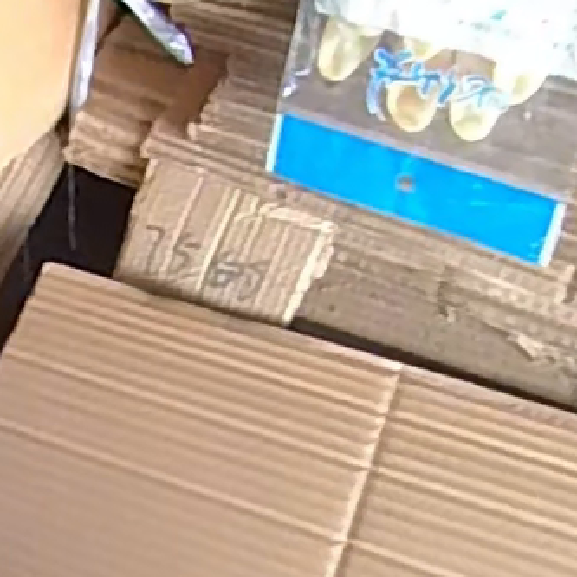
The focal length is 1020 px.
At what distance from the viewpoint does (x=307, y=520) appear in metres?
0.52

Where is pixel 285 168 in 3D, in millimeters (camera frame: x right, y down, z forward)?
(-2, -57, 484)

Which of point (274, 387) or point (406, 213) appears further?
point (274, 387)

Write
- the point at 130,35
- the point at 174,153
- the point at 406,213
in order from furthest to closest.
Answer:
the point at 130,35 → the point at 174,153 → the point at 406,213

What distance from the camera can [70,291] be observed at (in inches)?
23.05

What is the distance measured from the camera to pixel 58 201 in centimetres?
65.8

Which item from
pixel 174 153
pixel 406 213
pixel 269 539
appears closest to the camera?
pixel 406 213

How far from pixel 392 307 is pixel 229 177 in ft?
0.38

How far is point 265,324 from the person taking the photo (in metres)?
0.56

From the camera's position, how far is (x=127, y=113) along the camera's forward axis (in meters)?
0.61

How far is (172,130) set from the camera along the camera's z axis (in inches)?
22.63

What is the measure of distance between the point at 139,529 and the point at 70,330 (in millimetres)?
121

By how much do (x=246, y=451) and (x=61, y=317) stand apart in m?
0.13

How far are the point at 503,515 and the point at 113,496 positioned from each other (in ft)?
0.66

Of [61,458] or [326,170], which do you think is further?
[61,458]

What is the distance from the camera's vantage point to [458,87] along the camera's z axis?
43.3cm

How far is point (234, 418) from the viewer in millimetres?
546

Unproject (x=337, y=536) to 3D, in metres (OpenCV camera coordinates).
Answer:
(0.024, 0.123, 0.510)

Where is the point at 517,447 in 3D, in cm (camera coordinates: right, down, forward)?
(11.4, 8.0, 51.5)

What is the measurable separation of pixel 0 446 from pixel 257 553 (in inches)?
6.09

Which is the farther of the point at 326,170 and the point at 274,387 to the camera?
the point at 274,387

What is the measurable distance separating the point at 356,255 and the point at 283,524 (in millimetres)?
151

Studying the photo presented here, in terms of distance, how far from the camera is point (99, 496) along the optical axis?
0.54m
